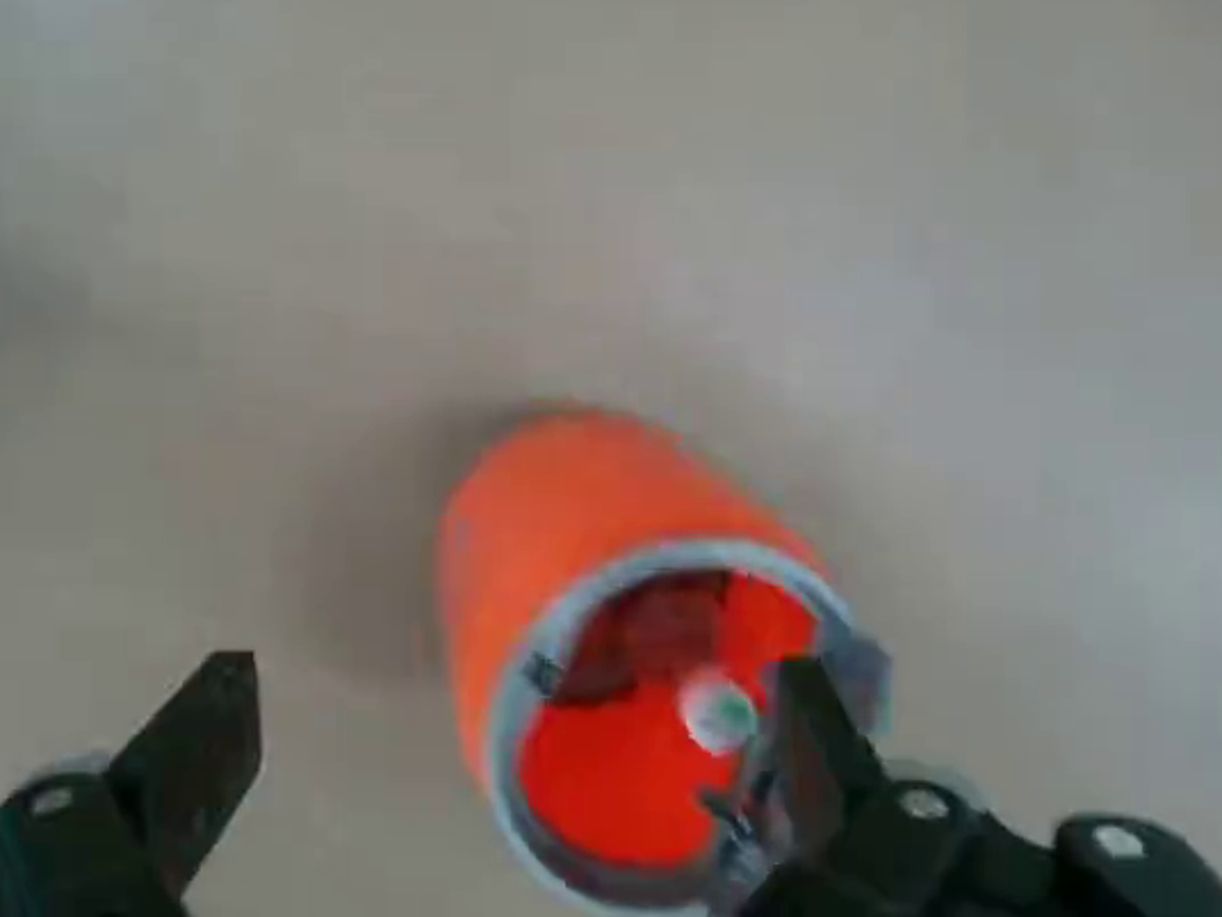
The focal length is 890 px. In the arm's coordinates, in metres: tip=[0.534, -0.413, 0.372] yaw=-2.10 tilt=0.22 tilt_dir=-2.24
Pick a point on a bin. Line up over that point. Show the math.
Bin: at (589, 573)
Spot straight below the gripper: (426, 372)
Error right in the image ≈ 0.051 m
Error up in the image ≈ -0.051 m
Image right, in the arm's axes = (cos(yaw), sin(yaw)) = (cos(-2.10), sin(-2.10)) = (-0.505, -0.863)
Image up, in the arm's axes = (-sin(yaw), cos(yaw)) = (0.863, -0.505)
Move = error right × image right + error up × image up = 0.051 × (-0.505, -0.863) + (-0.051) × (0.863, -0.505) = (-0.070, -0.018) m
Goal = tip + move = (0.534, -0.413) + (-0.070, -0.018) = (0.464, -0.431) m
Distance to move = √((-0.070)² + (-0.018)²) = 0.072 m
Already lined up (within 0.02 m)? 0.072 ≥ 0.02, so no
